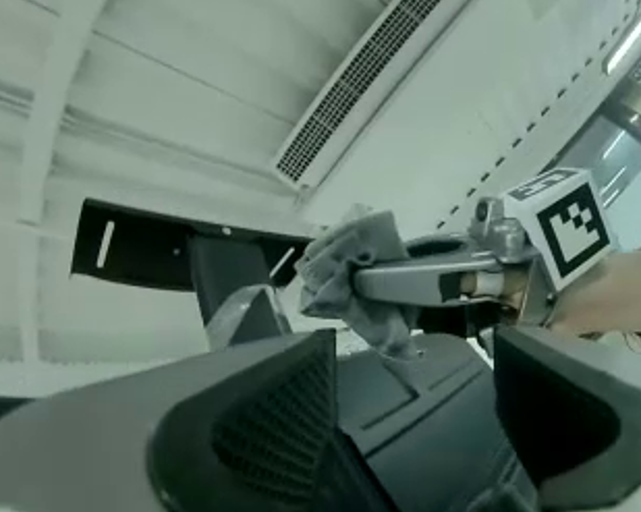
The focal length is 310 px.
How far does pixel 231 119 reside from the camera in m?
1.38

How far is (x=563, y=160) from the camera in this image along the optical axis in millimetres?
2824

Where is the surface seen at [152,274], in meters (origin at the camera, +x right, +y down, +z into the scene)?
(-0.182, 0.025, 0.349)

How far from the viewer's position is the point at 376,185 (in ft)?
5.69

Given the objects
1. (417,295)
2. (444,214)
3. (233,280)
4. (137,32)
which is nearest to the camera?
(417,295)

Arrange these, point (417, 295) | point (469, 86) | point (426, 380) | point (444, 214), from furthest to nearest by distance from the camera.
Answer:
1. point (444, 214)
2. point (469, 86)
3. point (426, 380)
4. point (417, 295)

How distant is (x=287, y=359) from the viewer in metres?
0.08

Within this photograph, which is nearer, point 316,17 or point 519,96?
point 316,17

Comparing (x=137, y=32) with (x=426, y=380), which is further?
(x=137, y=32)

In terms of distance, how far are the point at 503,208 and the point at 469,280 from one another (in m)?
0.07

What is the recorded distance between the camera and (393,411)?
0.41 m

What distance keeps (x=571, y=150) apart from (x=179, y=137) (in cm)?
386.6

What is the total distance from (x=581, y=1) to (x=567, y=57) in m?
0.61

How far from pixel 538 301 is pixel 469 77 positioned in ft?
5.16

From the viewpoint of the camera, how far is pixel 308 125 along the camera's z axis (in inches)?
50.80

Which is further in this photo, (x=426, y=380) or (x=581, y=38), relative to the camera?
(x=581, y=38)

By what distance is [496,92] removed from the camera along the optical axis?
1.94 meters

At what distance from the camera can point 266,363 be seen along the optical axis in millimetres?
77

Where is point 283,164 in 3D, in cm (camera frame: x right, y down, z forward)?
(-17.8, -40.1, 140.2)

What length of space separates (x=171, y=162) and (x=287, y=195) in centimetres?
71.3

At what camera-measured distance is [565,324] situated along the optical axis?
192mm

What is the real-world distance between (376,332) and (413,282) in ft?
0.17

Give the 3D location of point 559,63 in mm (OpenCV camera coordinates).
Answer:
(2096, -1703, 1904)
